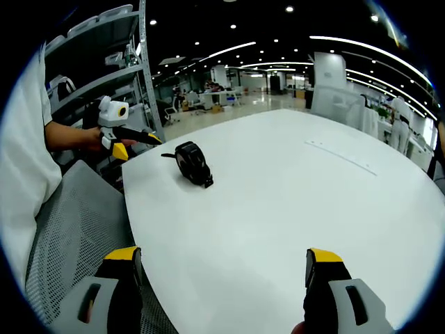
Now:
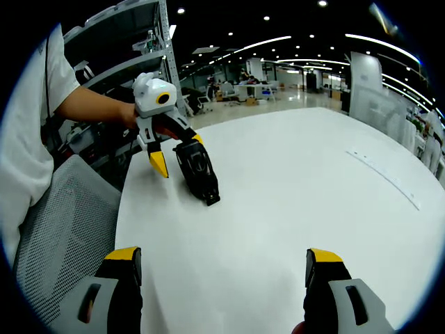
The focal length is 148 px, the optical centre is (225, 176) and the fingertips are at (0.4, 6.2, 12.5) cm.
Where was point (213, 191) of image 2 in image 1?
[208, 177]
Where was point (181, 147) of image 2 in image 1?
[180, 147]
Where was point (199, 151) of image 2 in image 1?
[195, 148]
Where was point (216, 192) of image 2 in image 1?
[210, 177]
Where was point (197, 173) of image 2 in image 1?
[196, 164]
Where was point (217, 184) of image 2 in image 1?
[210, 172]
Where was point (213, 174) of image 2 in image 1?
[206, 165]
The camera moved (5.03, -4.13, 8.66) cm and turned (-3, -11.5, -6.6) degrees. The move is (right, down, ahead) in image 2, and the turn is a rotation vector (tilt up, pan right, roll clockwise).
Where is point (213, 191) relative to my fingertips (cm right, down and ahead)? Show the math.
Match in image 1: (208, 177)
Lens distortion: small
Without the rotation = (208, 177) rotated by (3, 11.5, 6.6) degrees = (238, 169)
Shift in x = 238 - 213 = 25 px
Pixels from centre = 238 - 225 = 13 px
Depth = (focal length × move right - pixels from centre × move ahead) / shift = (148 × 5.03 - 13 × 8.66) / 25 = (744.44 - 112.58) / 25 = 631.86 / 25 = 25.3 cm
Right of the camera ≈ -1.9 cm
Down from the camera ≈ 2.5 cm
From the fingertips = (right, down, depth) - fingertips = (-1.9, 2.5, 25.3) - (0.4, 6.2, 12.5) = (-2.3, -3.7, 12.8) cm
Between the fingers? no
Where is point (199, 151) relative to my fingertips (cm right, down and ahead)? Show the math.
Match in image 1: (195, 148)
Lens distortion: small
Without the rotation = (195, 148) rotated by (3, 11.5, 6.6) degrees = (229, 139)
Shift in x = 229 - 199 = 30 px
Pixels from centre = 229 - 225 = 4 px
Depth = (focal length × move right - pixels from centre × move ahead) / shift = (148 × 5.03 - 4 × 8.66) / 30 = (744.44 - 34.64) / 30 = 709.8 / 30 = 23.7 cm
Right of the camera = (x - centre x) × depth / focal length = (199 - 225) × 23.7 / 148 = -4.2 cm
Down from the camera = (y - centre y) × depth / focal length = (151 - 176) × 23.7 / 148 = -4.0 cm
From the fingertips = (right, down, depth) - fingertips = (-4.2, -4.0, 23.7) - (0.4, 6.2, 12.5) = (-4.6, -10.2, 11.2) cm
Between the fingers? no
